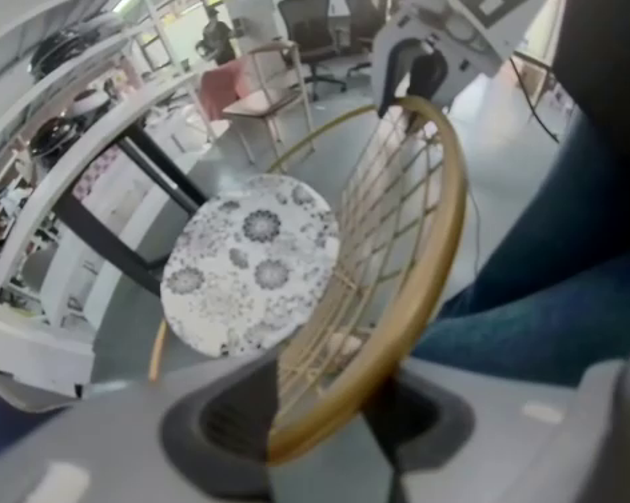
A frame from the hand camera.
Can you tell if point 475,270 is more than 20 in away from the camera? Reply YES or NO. YES
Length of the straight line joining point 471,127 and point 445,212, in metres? 1.954 m
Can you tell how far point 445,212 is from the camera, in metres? 0.075 m
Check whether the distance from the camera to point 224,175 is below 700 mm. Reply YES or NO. NO
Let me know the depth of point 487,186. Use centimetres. 95.5 cm
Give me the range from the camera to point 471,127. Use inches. 48.6 in
